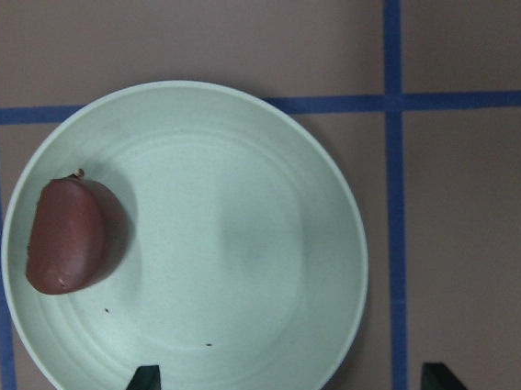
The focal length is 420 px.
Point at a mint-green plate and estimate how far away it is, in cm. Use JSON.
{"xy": [327, 184], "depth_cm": 23.2}
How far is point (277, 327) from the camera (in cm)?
25.4
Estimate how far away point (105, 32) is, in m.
0.247
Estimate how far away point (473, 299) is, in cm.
25.2
